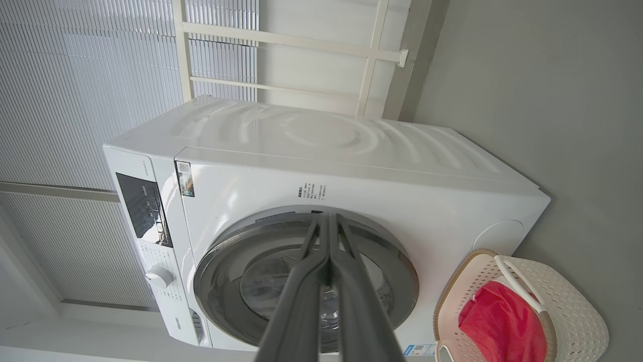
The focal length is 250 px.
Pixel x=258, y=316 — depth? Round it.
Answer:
62 cm
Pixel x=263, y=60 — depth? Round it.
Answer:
127 cm
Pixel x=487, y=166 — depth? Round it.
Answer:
54 cm
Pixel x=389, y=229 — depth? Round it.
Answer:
47 cm
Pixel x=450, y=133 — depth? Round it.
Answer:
77 cm
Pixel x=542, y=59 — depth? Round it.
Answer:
52 cm
